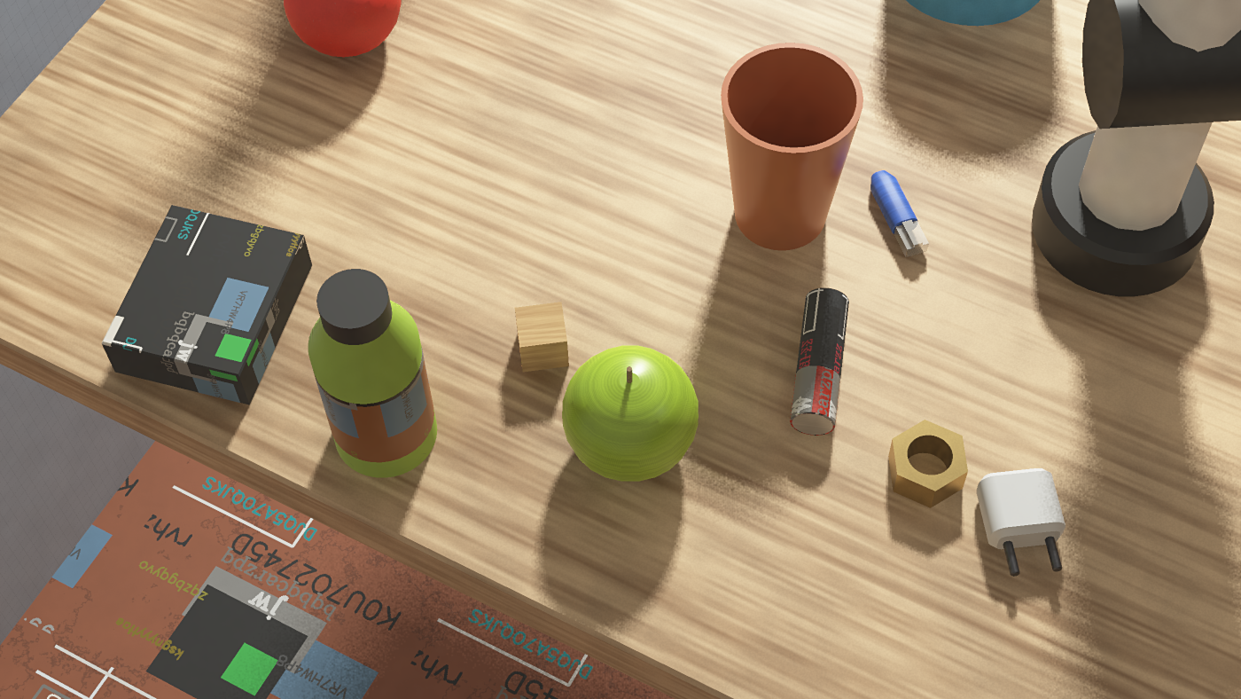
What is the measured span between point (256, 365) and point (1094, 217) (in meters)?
0.405

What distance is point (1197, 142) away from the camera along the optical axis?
0.827 meters

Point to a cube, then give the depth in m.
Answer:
(542, 336), 0.864 m

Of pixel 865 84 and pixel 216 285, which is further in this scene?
pixel 865 84

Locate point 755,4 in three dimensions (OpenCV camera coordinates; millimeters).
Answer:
(74, -188, 1002)

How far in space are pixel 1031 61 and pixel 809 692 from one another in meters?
0.379

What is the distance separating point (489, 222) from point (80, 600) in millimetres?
996

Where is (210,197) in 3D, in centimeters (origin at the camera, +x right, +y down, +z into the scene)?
(-20.9, -7.8, 93.8)

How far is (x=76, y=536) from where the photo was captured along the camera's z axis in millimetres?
1786

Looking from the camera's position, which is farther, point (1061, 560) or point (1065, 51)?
point (1065, 51)

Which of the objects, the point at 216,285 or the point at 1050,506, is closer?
the point at 1050,506

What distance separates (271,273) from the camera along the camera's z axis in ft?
2.883

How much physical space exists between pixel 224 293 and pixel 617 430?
208mm

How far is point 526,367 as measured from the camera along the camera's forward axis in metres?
0.877

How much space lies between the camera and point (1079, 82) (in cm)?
97.0

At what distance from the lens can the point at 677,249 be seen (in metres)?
0.916

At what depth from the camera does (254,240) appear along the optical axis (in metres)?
0.889

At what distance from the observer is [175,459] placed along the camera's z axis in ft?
6.038

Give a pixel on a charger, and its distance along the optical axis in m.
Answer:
(1021,513), 0.815 m
